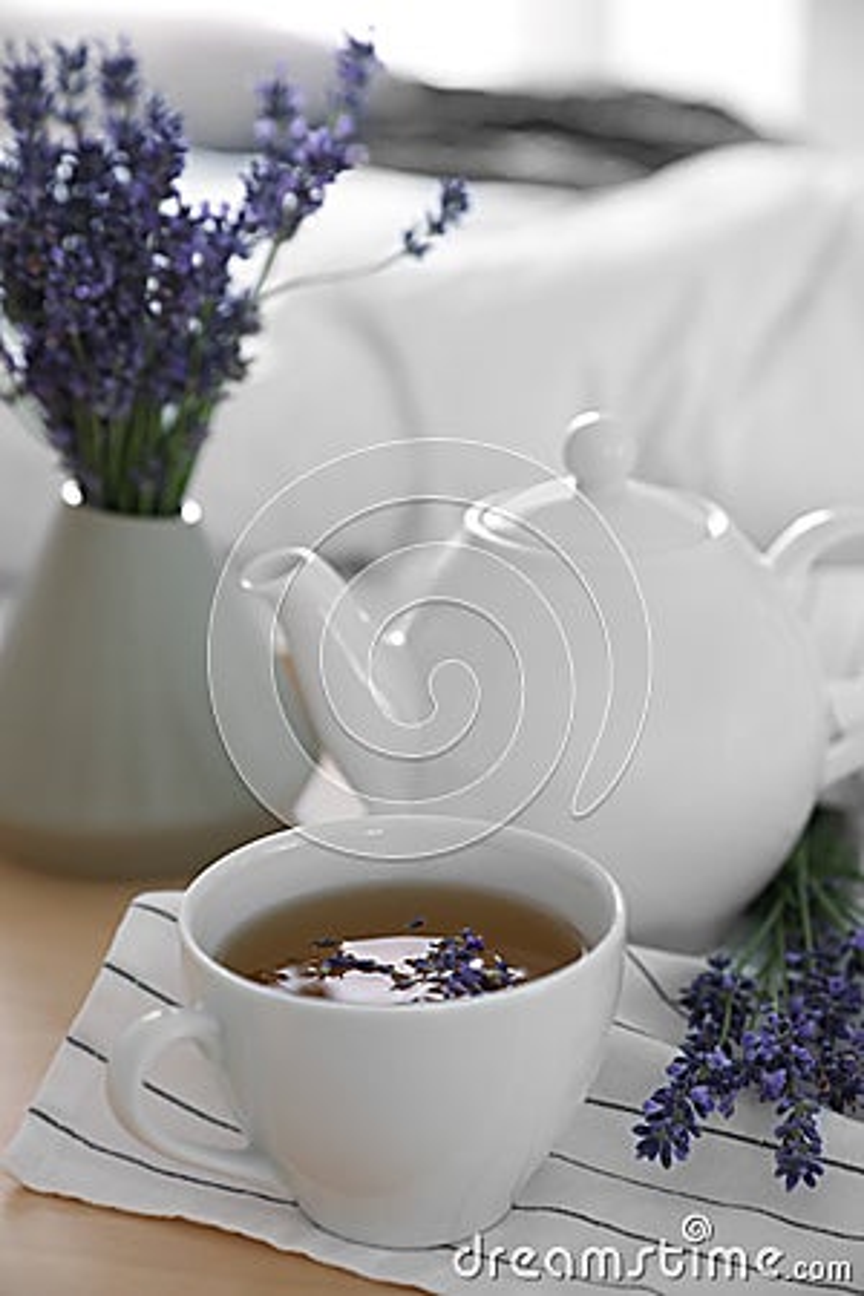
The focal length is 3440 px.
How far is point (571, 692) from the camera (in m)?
0.936
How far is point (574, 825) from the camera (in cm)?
94.3
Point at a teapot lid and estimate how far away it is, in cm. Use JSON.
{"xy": [606, 499], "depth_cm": 95.4}
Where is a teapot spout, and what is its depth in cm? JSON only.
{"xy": [344, 669], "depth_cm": 95.8}
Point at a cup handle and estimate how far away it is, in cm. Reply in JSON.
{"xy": [145, 1116], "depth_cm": 81.8}
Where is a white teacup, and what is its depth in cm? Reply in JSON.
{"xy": [390, 1069], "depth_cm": 79.3}
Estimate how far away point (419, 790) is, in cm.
94.7
